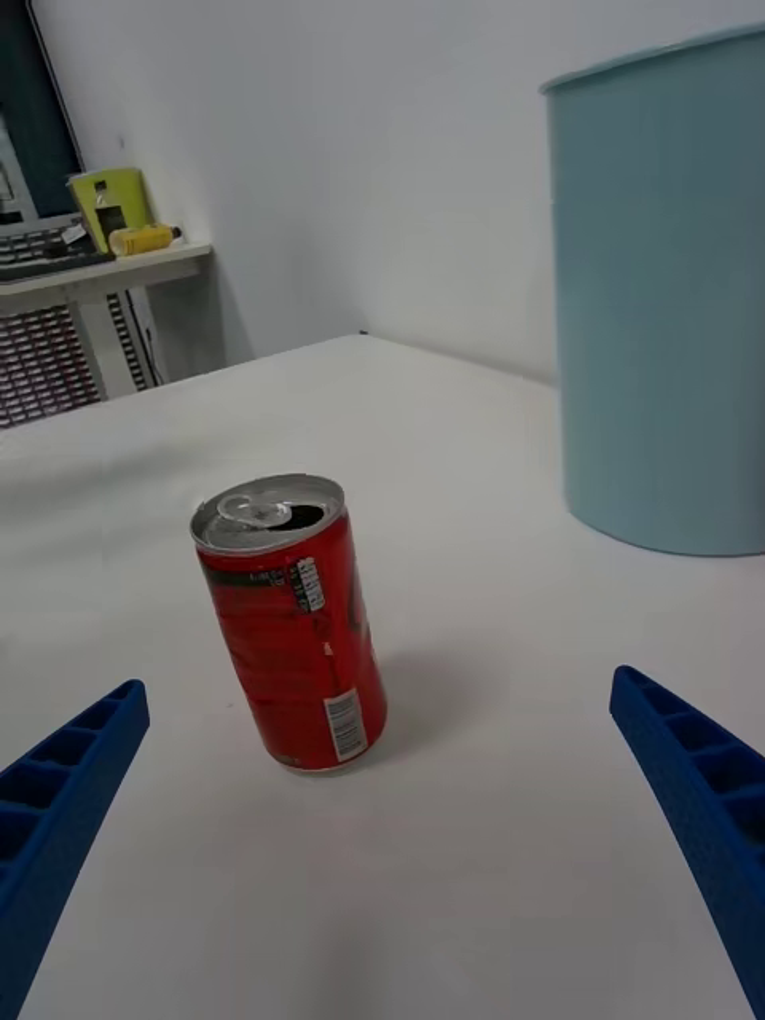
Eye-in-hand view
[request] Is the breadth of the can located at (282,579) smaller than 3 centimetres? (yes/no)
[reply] No.
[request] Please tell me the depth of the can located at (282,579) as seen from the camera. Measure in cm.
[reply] Around 19.3 centimetres.
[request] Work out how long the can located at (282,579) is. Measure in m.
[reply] Around 0.109 metres.
